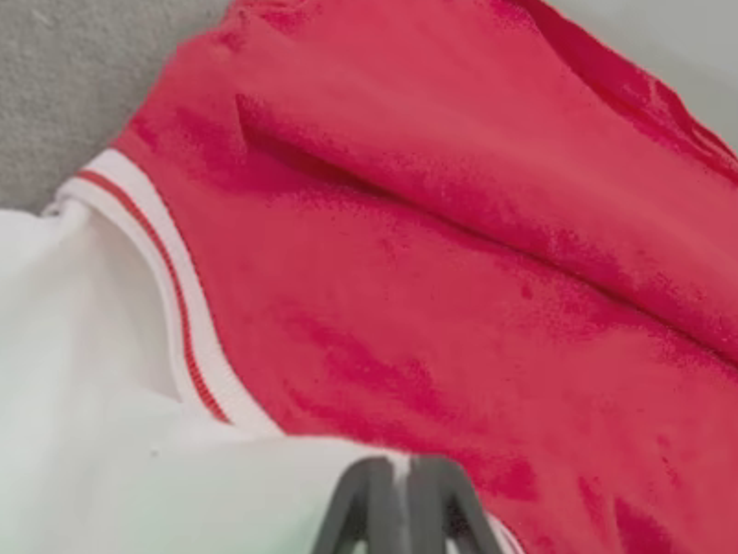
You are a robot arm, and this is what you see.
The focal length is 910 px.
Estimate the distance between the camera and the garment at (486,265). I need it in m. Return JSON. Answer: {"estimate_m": 0.250}
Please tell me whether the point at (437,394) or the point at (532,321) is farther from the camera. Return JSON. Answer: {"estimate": "point at (532,321)"}
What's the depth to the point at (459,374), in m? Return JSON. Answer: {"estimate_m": 0.221}
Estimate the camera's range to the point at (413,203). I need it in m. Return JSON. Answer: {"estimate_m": 0.239}
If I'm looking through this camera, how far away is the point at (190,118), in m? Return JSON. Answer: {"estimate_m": 0.210}
